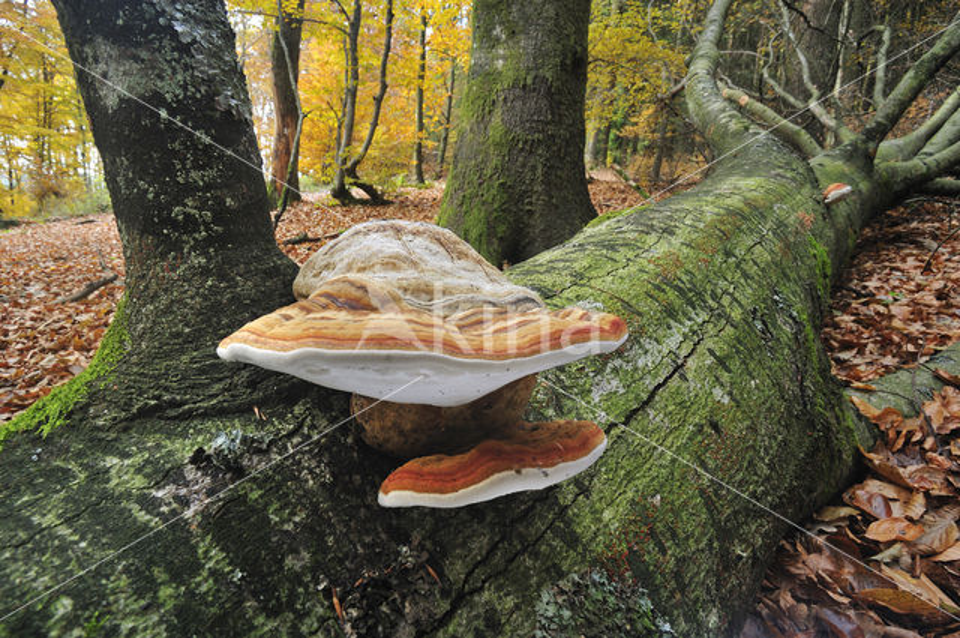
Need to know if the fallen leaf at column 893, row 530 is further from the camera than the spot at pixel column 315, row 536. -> Yep.
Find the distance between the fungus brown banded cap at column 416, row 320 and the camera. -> The camera is 31.5 centimeters from the fungus brown banded cap at column 416, row 320.
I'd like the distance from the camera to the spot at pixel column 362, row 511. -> Roughly 38.6 centimeters.
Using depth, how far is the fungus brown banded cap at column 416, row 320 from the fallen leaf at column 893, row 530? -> They're about 61.3 centimeters apart.
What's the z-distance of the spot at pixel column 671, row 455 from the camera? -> It's roughly 50.6 centimeters from the lens.
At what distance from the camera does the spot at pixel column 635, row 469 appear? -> Approximately 48.4 centimeters.
